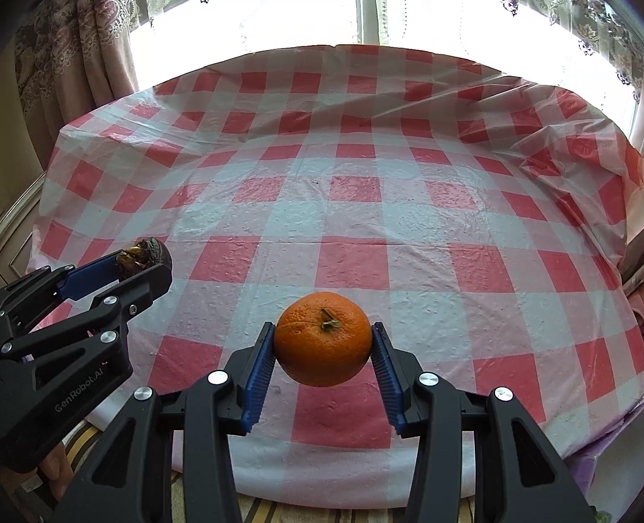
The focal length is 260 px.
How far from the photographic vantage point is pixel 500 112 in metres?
0.329

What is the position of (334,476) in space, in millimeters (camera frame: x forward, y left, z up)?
(102, -6, -114)

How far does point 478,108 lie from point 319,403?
1.738 feet

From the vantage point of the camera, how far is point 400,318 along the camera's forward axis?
0.556ft

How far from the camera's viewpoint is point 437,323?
0.164m

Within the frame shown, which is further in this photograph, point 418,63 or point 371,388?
point 418,63

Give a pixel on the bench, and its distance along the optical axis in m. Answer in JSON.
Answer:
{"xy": [405, 257], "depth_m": 0.207}

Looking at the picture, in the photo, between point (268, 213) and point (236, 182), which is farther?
point (236, 182)

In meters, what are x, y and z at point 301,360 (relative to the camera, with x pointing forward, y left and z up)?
(0.097, 0.008, -0.039)

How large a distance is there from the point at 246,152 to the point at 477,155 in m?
0.388

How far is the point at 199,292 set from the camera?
0.645ft

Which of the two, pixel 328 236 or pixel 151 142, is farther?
pixel 151 142

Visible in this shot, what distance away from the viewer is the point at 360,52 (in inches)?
15.55

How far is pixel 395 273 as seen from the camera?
19.6 cm

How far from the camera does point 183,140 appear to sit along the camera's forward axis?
0.397 meters

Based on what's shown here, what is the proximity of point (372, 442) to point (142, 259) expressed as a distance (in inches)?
6.73

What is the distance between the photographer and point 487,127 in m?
0.351

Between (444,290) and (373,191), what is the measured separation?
0.464 feet
